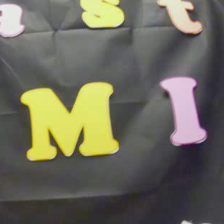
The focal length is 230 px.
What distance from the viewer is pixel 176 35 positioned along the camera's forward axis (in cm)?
99.4

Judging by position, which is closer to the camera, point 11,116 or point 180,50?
point 11,116

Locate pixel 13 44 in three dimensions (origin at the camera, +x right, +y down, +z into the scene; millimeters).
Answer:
(-398, -352, 898)

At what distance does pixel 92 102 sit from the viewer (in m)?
0.884

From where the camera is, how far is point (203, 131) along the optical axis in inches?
36.11

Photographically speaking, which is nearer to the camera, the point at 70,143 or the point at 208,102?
the point at 70,143

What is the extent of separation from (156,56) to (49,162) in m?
0.666

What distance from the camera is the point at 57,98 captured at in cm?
87.3

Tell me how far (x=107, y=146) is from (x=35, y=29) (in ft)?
2.132

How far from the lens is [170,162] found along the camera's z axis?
873mm

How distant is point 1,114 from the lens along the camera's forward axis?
2.770ft

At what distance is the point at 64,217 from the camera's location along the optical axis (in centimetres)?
78.1

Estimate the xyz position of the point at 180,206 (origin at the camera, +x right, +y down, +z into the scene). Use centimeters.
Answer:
(31.1, 42.3, 86.1)

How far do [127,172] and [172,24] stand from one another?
79.5 centimetres

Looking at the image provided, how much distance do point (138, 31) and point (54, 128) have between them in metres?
0.613

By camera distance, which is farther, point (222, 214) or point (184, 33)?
point (184, 33)

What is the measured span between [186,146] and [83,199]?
18.75 inches

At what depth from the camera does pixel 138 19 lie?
0.995 metres

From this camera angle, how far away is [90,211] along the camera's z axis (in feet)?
2.627

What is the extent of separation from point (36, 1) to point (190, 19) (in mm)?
741

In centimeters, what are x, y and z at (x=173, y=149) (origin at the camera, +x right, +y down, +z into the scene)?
(24.8, 15.5, 88.3)
